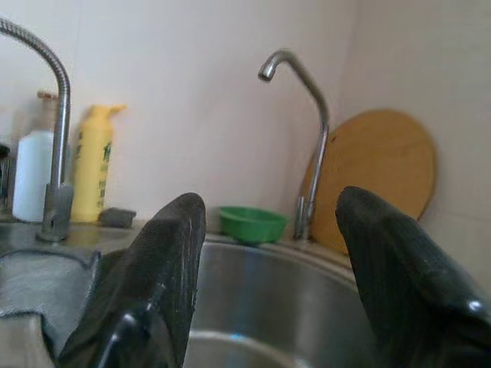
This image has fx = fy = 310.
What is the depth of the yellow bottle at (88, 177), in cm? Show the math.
Real size: about 19.7 cm
Edges: (79, 222), (105, 105)
Size in the image = sqrt((105 - 79)^2 + (222 - 105)^2) = 120 px
Depth = focal length * real size / size in the image = 310 * 19.7 / 120 = 50.9 cm
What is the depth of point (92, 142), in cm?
50.4
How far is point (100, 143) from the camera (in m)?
0.512
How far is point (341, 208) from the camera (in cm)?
10.0
